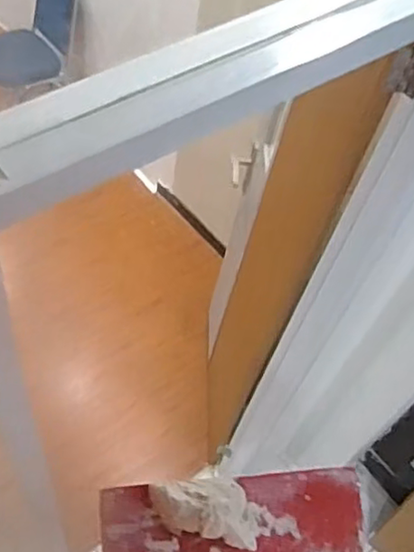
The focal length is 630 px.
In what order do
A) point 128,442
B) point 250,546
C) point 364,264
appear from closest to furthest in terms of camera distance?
point 250,546 < point 364,264 < point 128,442

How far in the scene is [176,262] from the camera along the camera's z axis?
2944 mm

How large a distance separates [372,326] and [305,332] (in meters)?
0.258

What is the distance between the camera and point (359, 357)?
6.524 feet

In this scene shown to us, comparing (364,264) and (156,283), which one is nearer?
(364,264)

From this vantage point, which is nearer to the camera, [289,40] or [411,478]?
[289,40]

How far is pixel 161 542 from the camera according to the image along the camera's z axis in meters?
0.360

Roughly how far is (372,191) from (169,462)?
1.676 metres

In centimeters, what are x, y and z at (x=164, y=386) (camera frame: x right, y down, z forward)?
(-19.0, 49.8, 276.3)

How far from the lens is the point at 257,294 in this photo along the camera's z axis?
2.292 m

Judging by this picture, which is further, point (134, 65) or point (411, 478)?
point (411, 478)

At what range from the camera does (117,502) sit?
1.174ft

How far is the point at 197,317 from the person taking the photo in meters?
2.839

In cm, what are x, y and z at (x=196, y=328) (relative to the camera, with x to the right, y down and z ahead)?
(-5.1, 24.4, 282.7)

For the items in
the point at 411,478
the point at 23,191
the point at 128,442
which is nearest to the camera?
the point at 23,191

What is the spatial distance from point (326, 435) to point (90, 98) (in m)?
1.839

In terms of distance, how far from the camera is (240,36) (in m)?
0.755

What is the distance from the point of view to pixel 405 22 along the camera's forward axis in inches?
31.61

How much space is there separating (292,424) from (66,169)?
172.6cm

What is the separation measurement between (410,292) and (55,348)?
5.464 feet

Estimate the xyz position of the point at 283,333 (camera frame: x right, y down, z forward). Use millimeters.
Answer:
(212, 170, 1798)

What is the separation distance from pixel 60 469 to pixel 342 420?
1.278 m

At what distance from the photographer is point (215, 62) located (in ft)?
2.327
